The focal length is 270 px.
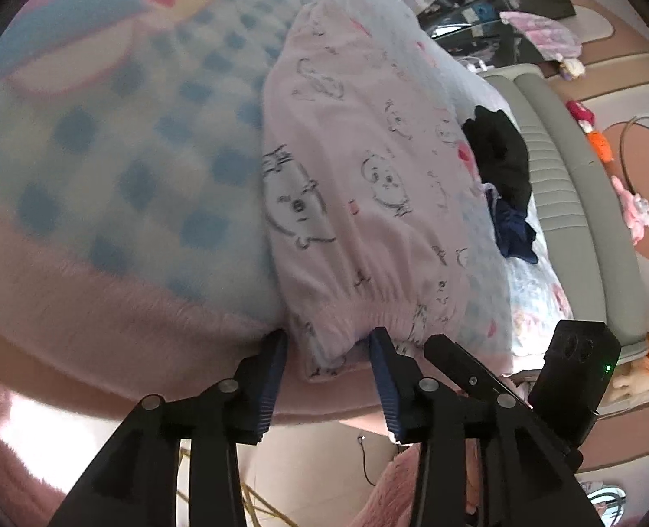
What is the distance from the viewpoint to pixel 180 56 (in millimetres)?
78

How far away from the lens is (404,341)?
0.143 meters

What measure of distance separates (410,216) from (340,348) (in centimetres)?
9.7

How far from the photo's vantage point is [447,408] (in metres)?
0.063

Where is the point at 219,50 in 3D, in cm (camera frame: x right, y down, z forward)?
(-5.4, -10.9, 9.6)

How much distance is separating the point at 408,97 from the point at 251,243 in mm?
310

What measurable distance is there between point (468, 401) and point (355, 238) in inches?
3.19

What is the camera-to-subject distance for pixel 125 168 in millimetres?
63

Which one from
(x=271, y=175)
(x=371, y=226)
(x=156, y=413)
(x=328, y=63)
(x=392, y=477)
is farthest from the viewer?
(x=392, y=477)

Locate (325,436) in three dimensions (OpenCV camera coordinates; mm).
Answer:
(2, 504, 662)

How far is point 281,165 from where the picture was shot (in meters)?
0.106

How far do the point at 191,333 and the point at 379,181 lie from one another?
125 mm

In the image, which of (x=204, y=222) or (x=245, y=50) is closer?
(x=204, y=222)

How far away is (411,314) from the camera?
146 mm

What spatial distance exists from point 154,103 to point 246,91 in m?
0.049

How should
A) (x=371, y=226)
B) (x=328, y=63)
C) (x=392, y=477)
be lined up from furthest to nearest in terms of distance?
(x=392, y=477) > (x=328, y=63) > (x=371, y=226)

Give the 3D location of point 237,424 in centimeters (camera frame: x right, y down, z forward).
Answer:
(-2.4, 4.4, 6.1)

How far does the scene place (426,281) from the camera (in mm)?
160

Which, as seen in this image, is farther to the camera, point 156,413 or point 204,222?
point 204,222

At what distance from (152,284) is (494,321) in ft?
1.162

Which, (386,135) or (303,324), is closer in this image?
(303,324)

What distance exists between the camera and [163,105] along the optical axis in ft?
0.241

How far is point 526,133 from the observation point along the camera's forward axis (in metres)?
0.819
